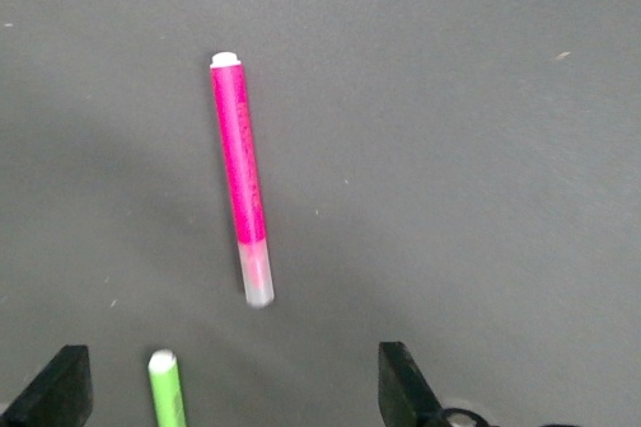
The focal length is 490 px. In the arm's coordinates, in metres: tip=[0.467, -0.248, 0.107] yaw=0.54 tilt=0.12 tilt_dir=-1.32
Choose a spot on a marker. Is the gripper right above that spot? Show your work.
Marker: pixel (228, 70)
Going straight down, the gripper lands at: (254, 265)
Offset right in the image ≈ -0.011 m
Offset up in the image ≈ 0.103 m
Image right, in the arm's axes = (cos(yaw), sin(yaw)) = (cos(0.54), sin(0.54)) = (0.858, 0.514)
Image up, in the arm's axes = (-sin(yaw), cos(yaw)) = (-0.514, 0.858)
Move = offset right × image right + offset up × image up = -0.011 × (0.858, 0.514) + 0.103 × (-0.514, 0.858) = (-0.062, 0.083) m
Goal = tip + move = (0.467, -0.248) + (-0.062, 0.083) = (0.405, -0.165) m
Length of the move = √((-0.062)² + 0.083²) = 0.104 m
Lined up (within 0.02 m)? 0.104 ≥ 0.02, so no
